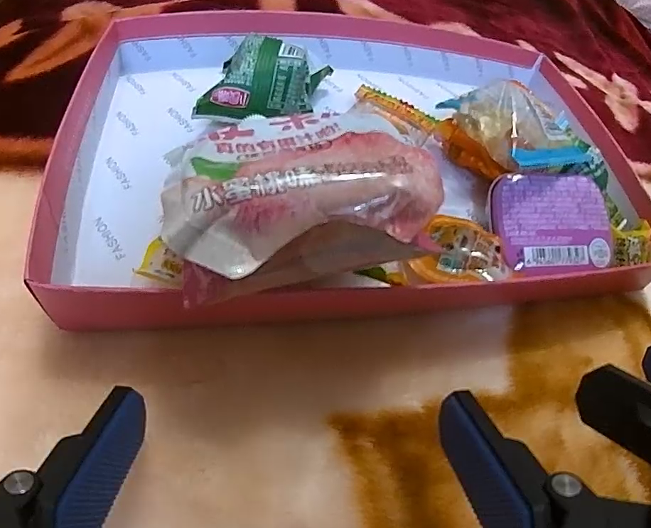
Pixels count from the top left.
**Could you estimate how far the spot at pixel (121,191) is from the camera (centimetres)? Return JSON.**
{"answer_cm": 16.5}

**Could you estimate how far the spot at pixel (290,6) is from the camera (centimetres)? Return JSON.**
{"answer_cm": 28.2}

**Could you estimate how far the spot at pixel (189,4) is from the camera (centimetres)? Return JSON.**
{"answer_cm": 25.6}

**Could you estimate how far the spot at pixel (316,448) is from the camera (centimetres)? Return JSON.**
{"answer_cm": 12.7}

